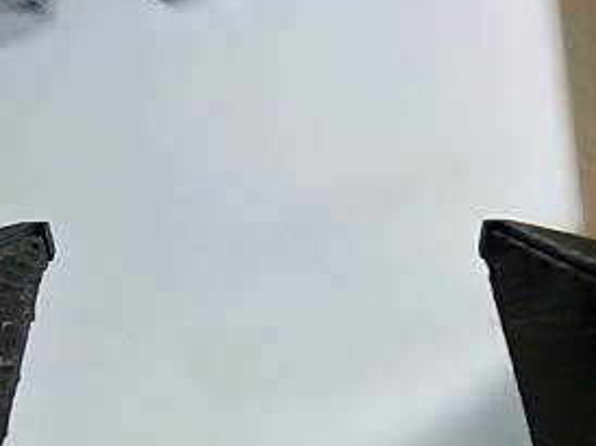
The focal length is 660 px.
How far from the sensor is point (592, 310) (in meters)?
0.073

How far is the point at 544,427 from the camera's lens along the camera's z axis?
0.085m

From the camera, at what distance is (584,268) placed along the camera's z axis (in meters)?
0.076

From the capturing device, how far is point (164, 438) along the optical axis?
0.902 feet
